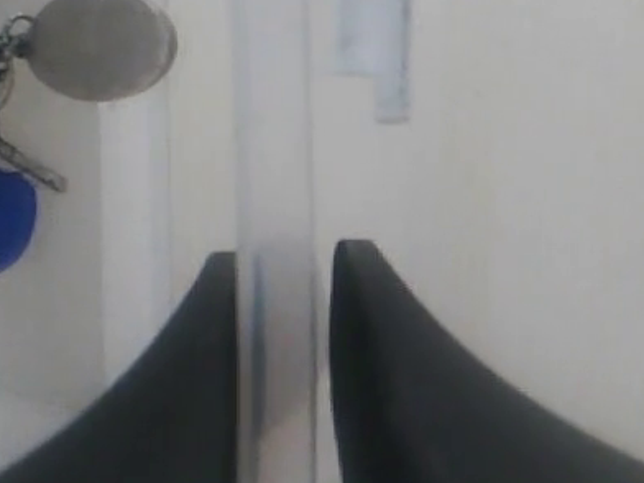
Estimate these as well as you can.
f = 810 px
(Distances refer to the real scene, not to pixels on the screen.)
The distance from pixel (554, 395) to pixel (51, 473) is 171mm.
The depth of pixel (178, 421) is 77mm.
Taking pixel (465, 444) as the reference, pixel (554, 395) is farther away by 144mm.
